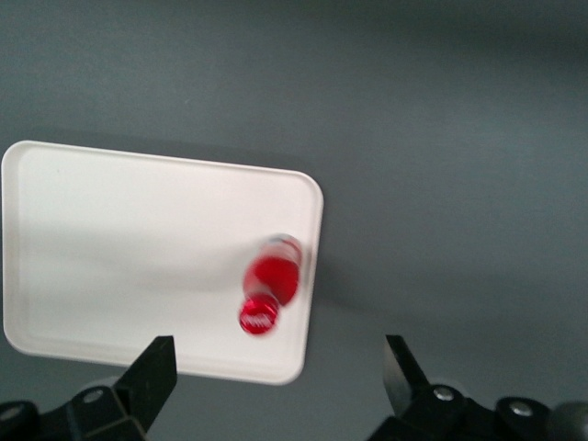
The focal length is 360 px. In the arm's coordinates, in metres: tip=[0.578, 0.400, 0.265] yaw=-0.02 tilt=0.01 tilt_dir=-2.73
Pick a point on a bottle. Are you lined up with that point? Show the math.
Bottle: pixel (272, 275)
Spot straight below the gripper: (293, 234)
Gap right in the image ≈ -0.015 m
Gap up in the image ≈ -0.013 m
Image right, in the arm's axes = (cos(yaw), sin(yaw)) = (cos(-0.02), sin(-0.02)) = (1.000, -0.020)
Image up, in the arm's axes = (-sin(yaw), cos(yaw)) = (0.020, 1.000)
Move = gap right × image right + gap up × image up = -0.015 × (1.000, -0.020) + (-0.013) × (0.020, 1.000) = (-0.015, -0.013) m
Goal = tip + move = (0.578, 0.400) + (-0.015, -0.013) = (0.563, 0.387) m
Length of the move = √((-0.015)² + (-0.013)²) = 0.01985 m
Lined up (within 0.02 m)? 0.01985 < 0.02, so yes
